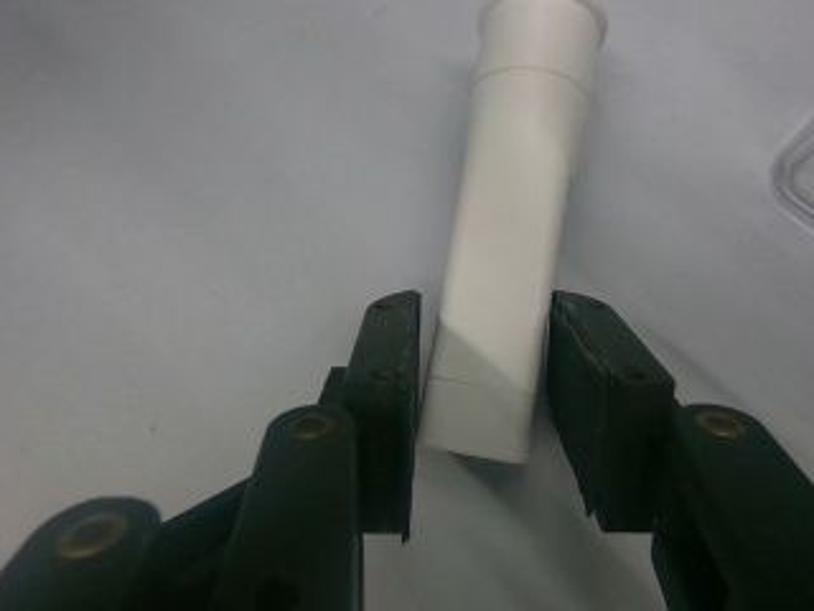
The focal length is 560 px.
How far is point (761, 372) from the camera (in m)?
0.11
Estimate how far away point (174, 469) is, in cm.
11.8
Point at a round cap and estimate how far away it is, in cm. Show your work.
Location: (540, 42)
Edges: (483, 39), (600, 46)
Size in the image = √((600 − 483)² + (46 − 39)²) = 117 px
Physical size ≈ 2.2 cm
Depth = focal length × physical size / size in the image = 560 × 2.2 / 117 = 10.5 cm
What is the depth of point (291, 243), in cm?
12.4
